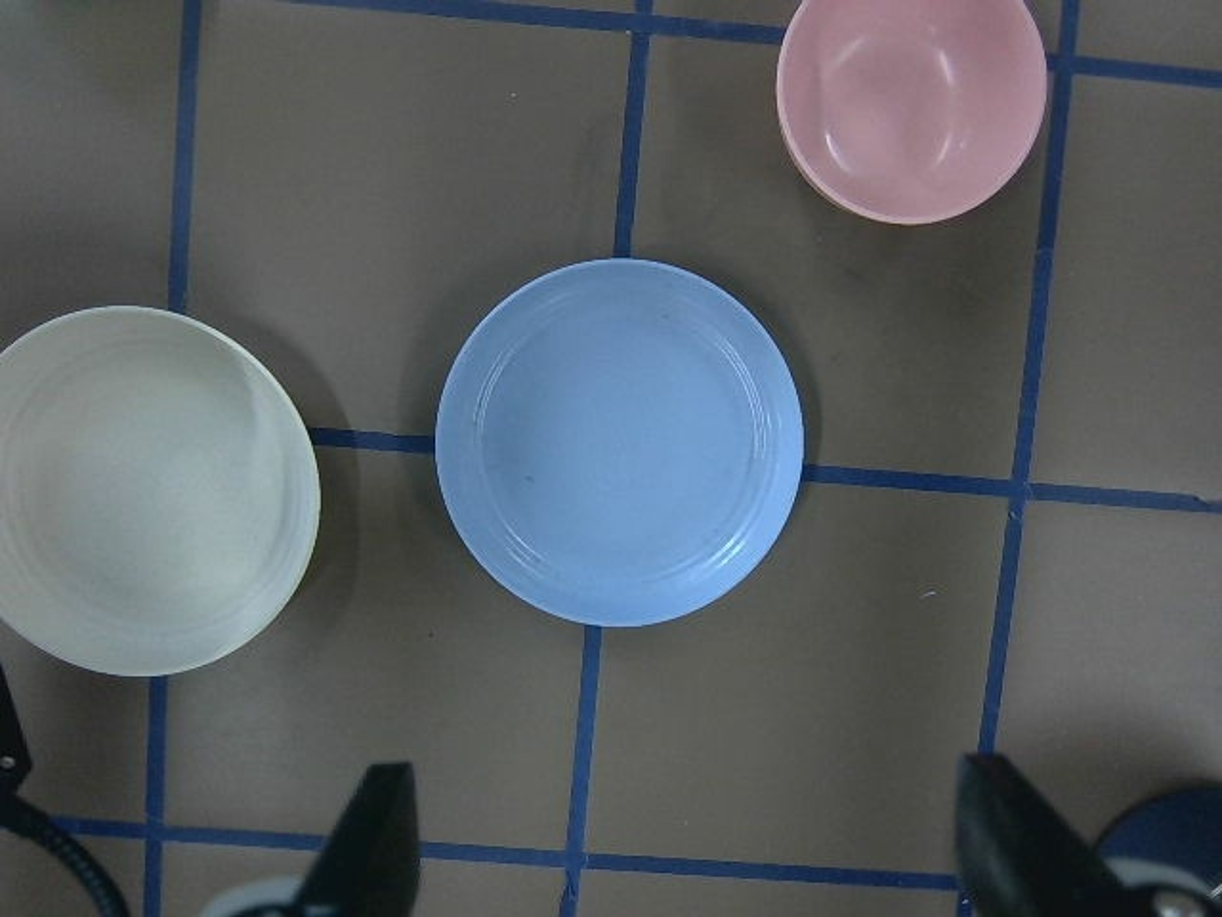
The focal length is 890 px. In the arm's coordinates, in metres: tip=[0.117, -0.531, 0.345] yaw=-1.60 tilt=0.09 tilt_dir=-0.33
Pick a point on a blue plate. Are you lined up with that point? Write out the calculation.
Blue plate: pixel (621, 415)
Going straight down, the gripper lands at: (621, 546)
Gap right in the picture ≈ 0.001 m
Gap up in the picture ≈ 0.074 m
Picture right, in the arm's axes = (cos(yaw), sin(yaw)) = (cos(-1.60), sin(-1.60)) = (-0.029, -1.000)
Picture up, in the arm's axes = (-sin(yaw), cos(yaw)) = (1.000, -0.029)
Move = gap right * picture right + gap up * picture up = 0.001 * (-0.029, -1.000) + 0.074 * (1.000, -0.029) = (0.074, -0.003) m
Target = tip + move = (0.117, -0.531) + (0.074, -0.003) = (0.191, -0.534) m
Distance to move = sqrt(0.074^2 + (-0.003)^2) = 0.074 m
Lined up (within 0.02 m)? 0.074 >= 0.02, so no
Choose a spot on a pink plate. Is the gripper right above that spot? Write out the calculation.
Pink plate: pixel (909, 100)
Going straight down, the gripper lands at: (621, 546)
Gap right in the picture ≈ 0.162 m
Gap up in the picture ≈ 0.244 m
Picture right, in the arm's axes = (cos(yaw), sin(yaw)) = (cos(-1.60), sin(-1.60)) = (-0.029, -1.000)
Picture up, in the arm's axes = (-sin(yaw), cos(yaw)) = (1.000, -0.029)
Move = gap right * picture right + gap up * picture up = 0.162 * (-0.029, -1.000) + 0.244 * (1.000, -0.029) = (0.239, -0.169) m
Target = tip + move = (0.117, -0.531) + (0.239, -0.169) = (0.356, -0.700) m
Distance to move = sqrt(0.239^2 + (-0.169)^2) = 0.293 m
Lined up (within 0.02 m)? 0.293 >= 0.02, so no
